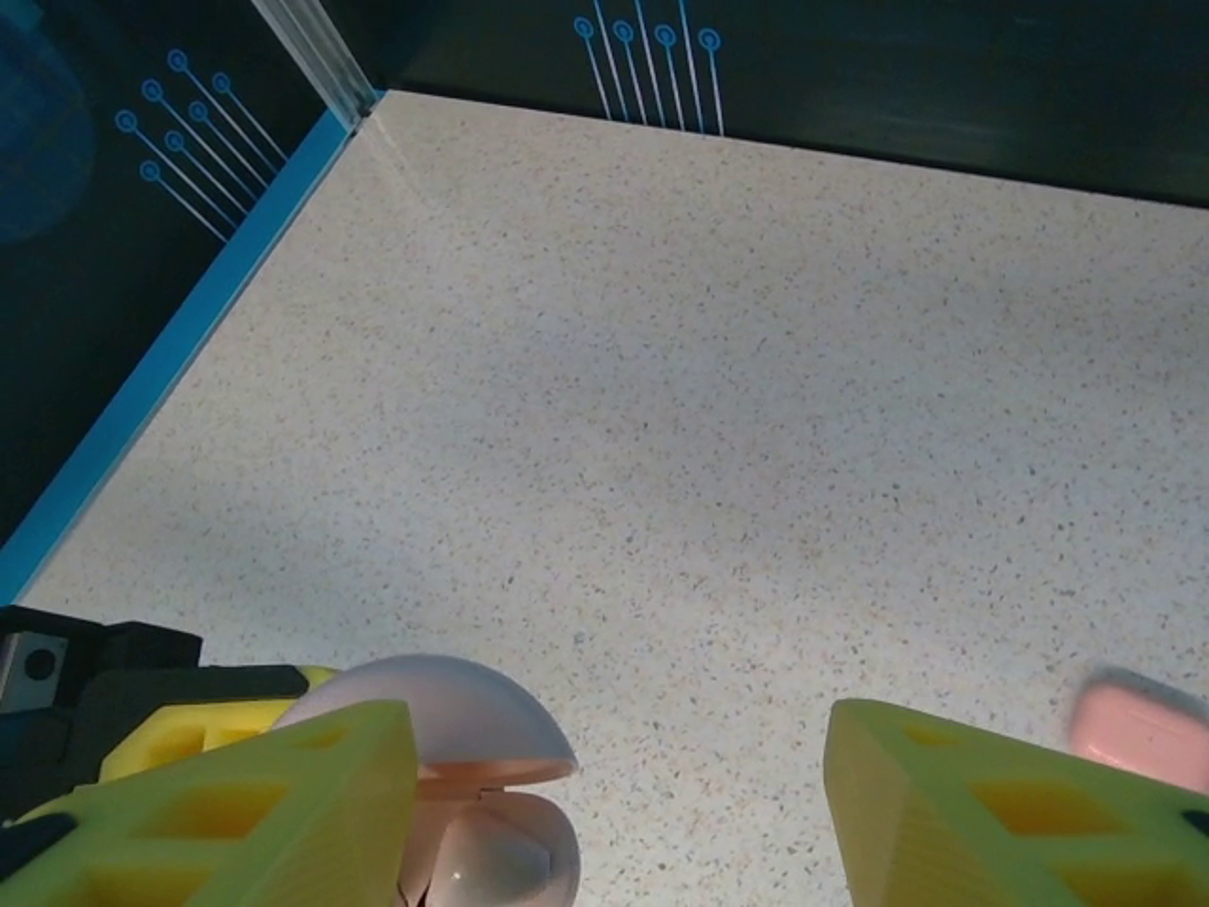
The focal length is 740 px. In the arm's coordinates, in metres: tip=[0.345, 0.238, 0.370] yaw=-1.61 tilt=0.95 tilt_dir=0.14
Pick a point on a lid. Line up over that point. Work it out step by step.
Lid: pixel (484, 735)
Spot straight below the gripper: (777, 812)
Offset right in the picture ≈ -0.019 m
Offset up in the picture ≈ 0.001 m
Picture right, in the arm's axes = (cos(yaw), sin(yaw)) = (cos(-1.61), sin(-1.61)) = (-0.039, -0.999)
Picture up, in the arm's axes = (-sin(yaw), cos(yaw)) = (0.999, -0.039)
Move = offset right * picture right + offset up * picture up = -0.019 * (-0.039, -0.999) + 0.001 * (0.999, -0.039) = (0.002, 0.019) m
New position = tip + move = (0.345, 0.238) + (0.002, 0.019) = (0.347, 0.257) m
Length of the move = sqrt(0.002^2 + 0.019^2) = 0.019 m
Lined up already (within 0.02 m)? 0.019 < 0.02, so yes
